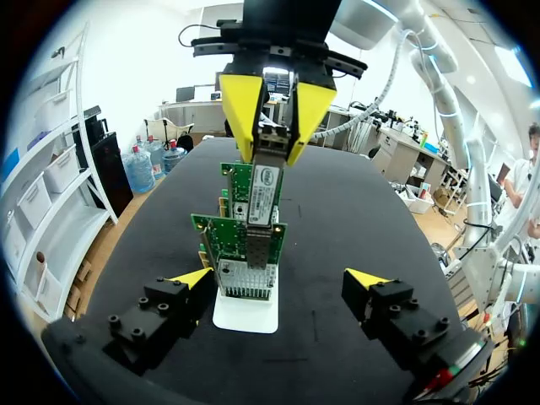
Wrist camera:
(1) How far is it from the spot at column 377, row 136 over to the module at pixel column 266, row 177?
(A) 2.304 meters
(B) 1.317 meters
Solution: A
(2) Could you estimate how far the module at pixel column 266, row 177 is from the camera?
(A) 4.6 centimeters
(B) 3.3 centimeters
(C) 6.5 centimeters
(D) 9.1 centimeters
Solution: D
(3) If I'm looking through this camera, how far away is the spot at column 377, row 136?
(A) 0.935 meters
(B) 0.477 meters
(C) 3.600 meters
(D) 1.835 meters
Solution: D
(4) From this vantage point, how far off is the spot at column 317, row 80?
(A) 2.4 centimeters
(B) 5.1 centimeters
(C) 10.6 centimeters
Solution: C
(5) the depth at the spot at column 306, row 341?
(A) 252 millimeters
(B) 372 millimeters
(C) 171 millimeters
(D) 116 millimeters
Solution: C
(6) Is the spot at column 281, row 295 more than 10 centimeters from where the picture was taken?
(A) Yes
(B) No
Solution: A
